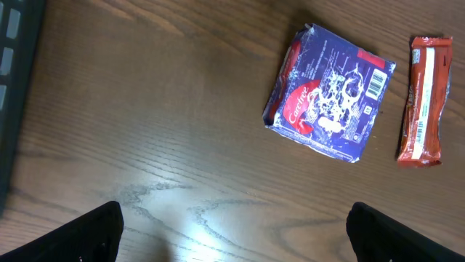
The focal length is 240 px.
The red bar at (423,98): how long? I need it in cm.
18.0 cm
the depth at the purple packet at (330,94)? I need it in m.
0.260 m
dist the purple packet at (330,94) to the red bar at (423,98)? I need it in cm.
16.4 cm
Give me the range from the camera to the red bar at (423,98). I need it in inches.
12.6 in
